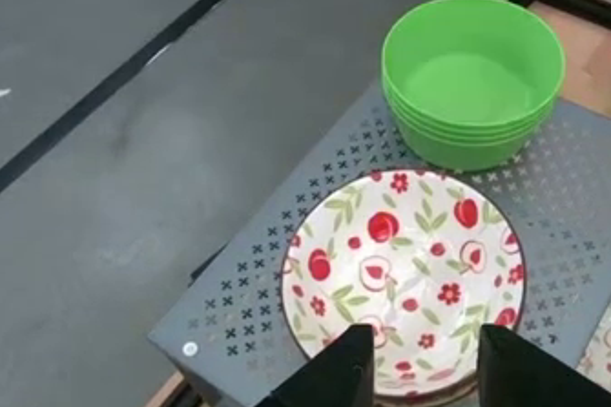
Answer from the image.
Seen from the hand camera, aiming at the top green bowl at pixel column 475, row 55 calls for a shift up.
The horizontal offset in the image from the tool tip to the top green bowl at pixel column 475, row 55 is 0.07 m right.
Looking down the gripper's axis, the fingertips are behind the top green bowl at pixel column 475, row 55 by 0.37 m.
